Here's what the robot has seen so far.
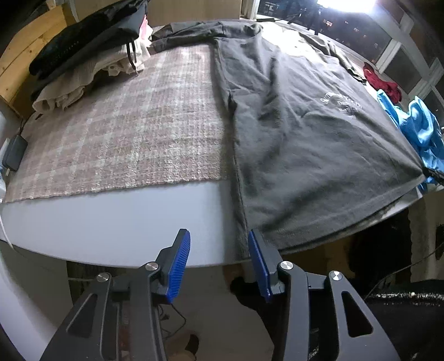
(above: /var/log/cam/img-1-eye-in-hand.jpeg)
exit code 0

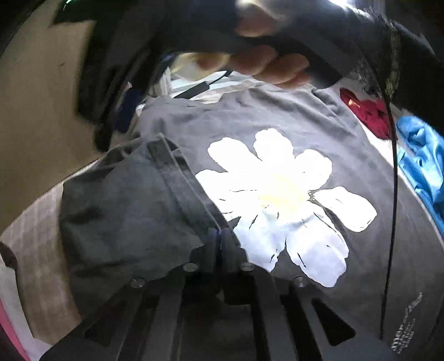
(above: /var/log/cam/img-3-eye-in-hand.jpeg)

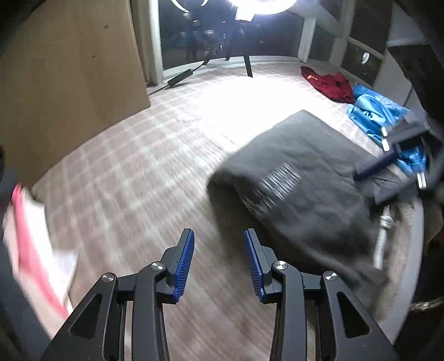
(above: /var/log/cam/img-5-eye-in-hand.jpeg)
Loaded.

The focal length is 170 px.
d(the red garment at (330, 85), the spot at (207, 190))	62.9 cm
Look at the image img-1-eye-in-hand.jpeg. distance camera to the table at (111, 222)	12.0 cm
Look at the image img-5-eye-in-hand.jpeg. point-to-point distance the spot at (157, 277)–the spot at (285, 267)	6.1 cm
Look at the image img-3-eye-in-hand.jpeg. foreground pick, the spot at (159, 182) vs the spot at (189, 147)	the spot at (159, 182)
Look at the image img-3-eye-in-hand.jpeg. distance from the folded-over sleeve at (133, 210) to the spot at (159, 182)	3.8 cm
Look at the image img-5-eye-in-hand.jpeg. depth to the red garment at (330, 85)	45.1 cm
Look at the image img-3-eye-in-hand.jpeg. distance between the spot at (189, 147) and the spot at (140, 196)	9.0 cm
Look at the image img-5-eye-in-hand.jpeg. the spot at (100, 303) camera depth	4.4 cm
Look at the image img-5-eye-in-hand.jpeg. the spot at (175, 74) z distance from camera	41.9 cm
